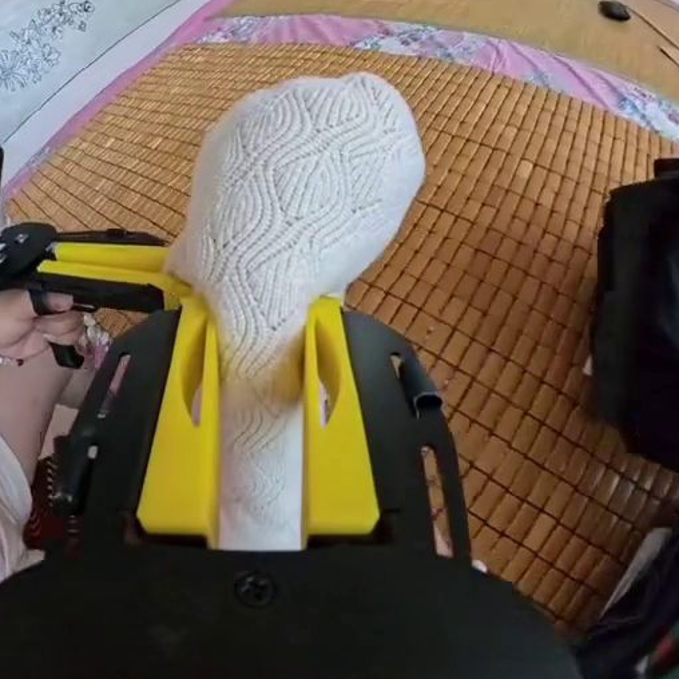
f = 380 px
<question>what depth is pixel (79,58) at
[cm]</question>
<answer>90.1</answer>
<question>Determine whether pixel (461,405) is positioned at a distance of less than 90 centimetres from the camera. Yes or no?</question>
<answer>yes</answer>
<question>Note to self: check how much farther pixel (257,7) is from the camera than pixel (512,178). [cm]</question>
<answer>50.3</answer>
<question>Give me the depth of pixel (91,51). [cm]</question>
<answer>91.9</answer>
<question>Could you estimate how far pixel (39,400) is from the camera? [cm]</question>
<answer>53.8</answer>
